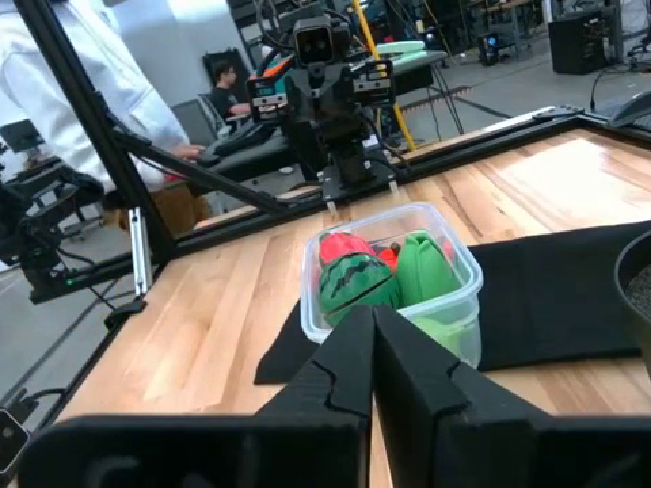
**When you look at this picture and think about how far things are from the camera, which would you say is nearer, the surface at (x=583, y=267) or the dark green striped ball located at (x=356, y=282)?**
The dark green striped ball located at (x=356, y=282)

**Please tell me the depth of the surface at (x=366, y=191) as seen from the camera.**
Roughly 72.4 cm

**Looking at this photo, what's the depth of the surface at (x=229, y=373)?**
Roughly 42.0 cm

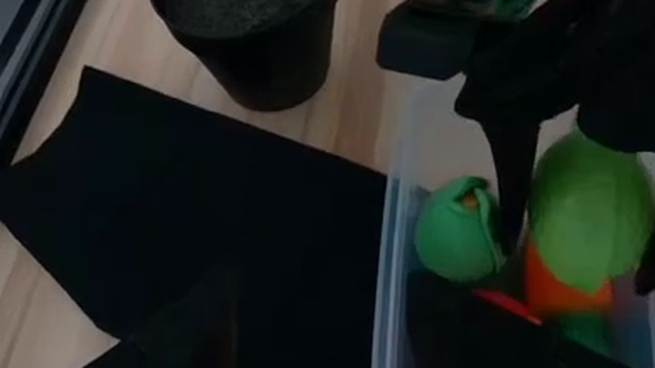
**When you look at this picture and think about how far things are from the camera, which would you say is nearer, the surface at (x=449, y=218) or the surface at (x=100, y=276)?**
The surface at (x=449, y=218)

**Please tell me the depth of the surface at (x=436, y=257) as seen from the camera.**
Roughly 26.2 cm

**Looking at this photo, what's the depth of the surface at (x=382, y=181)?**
Roughly 35.8 cm

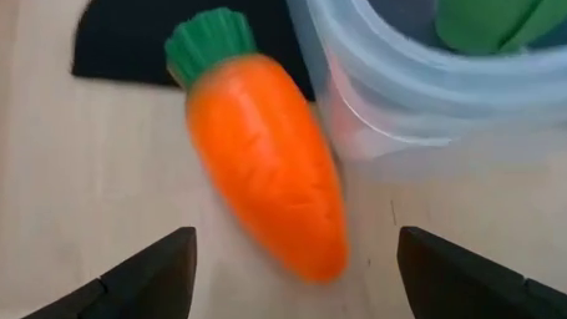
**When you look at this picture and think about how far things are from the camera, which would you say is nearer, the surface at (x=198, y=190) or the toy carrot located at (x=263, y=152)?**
The toy carrot located at (x=263, y=152)

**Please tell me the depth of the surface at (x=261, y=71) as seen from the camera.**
Roughly 11.9 cm

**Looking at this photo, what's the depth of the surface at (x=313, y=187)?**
Roughly 11.0 cm

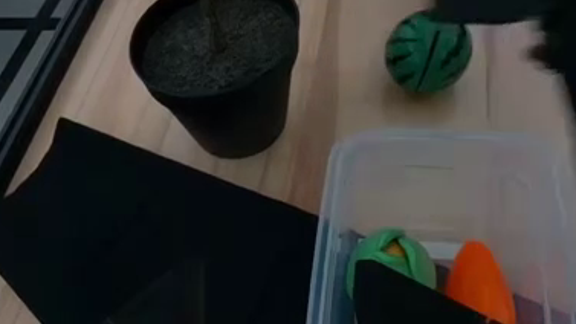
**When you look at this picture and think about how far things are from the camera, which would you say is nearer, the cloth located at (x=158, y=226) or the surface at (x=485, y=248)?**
The surface at (x=485, y=248)

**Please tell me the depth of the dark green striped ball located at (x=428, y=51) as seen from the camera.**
Roughly 38.7 cm

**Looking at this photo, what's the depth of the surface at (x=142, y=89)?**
Roughly 47.0 cm

